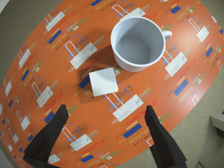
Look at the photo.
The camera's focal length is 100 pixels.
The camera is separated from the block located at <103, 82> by 19 centimeters.
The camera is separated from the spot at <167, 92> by 22 centimeters.
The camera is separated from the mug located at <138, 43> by 22 centimeters.
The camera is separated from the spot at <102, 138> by 24 centimeters.
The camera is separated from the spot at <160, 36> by 15 centimeters.
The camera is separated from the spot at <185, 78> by 21 centimeters.
